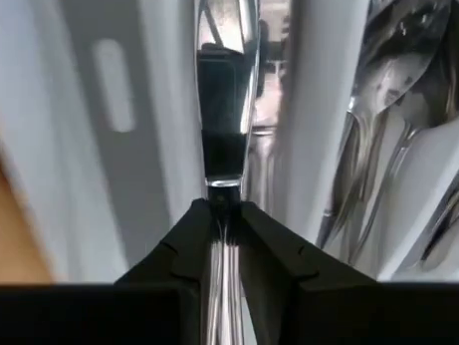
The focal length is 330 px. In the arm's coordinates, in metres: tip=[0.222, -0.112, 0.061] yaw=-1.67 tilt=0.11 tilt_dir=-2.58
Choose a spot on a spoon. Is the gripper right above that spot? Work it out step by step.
Spoon: pixel (404, 30)
Spot straight below the gripper: (206, 160)
Error right in the picture ≈ 0.070 m
Error up in the picture ≈ 0.058 m
Picture right, in the arm's axes = (cos(yaw), sin(yaw)) = (cos(-1.67), sin(-1.67)) = (-0.099, -0.995)
Picture up, in the arm's axes = (-sin(yaw), cos(yaw)) = (0.995, -0.099)
Move = error right × picture right + error up × picture up = 0.070 × (-0.099, -0.995) + 0.058 × (0.995, -0.099) = (0.051, -0.075) m
Goal = tip + move = (0.222, -0.112) + (0.051, -0.075) = (0.273, -0.187) m
Distance to move = √(0.051² + (-0.075)²) = 0.091 m
Lined up (within 0.02 m)? 0.091 ≥ 0.02, so no
